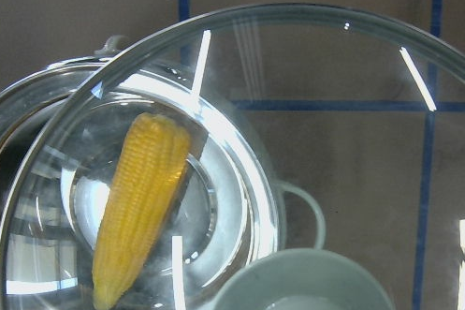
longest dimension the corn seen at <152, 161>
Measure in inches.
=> It's about 6.2 inches long.
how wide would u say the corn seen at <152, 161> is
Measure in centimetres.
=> Something like 4.5 centimetres.
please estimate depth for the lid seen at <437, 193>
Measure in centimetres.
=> 44.8 centimetres or so.
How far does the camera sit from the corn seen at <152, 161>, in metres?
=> The depth is 0.333 metres.
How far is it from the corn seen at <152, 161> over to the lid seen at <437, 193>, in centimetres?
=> ~28.7 centimetres
